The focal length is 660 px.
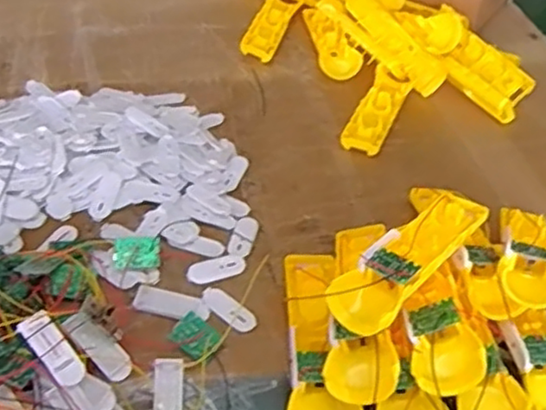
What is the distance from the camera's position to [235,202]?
24.47 inches

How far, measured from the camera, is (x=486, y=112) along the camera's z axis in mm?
767

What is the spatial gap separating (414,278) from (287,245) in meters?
0.152

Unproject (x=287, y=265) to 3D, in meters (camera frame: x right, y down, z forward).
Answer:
(0.012, 0.051, 0.564)

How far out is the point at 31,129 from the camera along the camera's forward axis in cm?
63.0

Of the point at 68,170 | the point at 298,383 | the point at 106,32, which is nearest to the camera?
the point at 298,383

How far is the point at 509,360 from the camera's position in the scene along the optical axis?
519 mm

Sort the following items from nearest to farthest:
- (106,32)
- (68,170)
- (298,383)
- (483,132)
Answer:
(298,383), (68,170), (483,132), (106,32)

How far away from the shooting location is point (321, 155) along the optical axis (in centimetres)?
69.5

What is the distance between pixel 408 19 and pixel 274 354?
0.498 m

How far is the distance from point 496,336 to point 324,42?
46.5 cm

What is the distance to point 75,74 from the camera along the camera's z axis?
2.568 feet

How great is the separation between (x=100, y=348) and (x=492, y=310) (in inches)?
11.76

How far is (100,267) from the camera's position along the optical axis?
0.539 meters

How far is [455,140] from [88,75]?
17.00 inches

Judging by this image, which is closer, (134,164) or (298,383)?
(298,383)

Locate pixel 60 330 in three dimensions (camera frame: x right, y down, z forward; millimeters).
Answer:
(-149, 88, 468)

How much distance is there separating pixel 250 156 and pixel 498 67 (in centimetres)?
34.3

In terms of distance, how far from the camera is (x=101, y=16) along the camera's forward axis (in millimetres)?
896

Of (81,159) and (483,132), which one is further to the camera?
(483,132)

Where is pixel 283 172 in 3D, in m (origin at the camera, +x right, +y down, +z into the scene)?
(0.011, -0.033, 0.670)

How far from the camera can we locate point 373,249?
0.496m
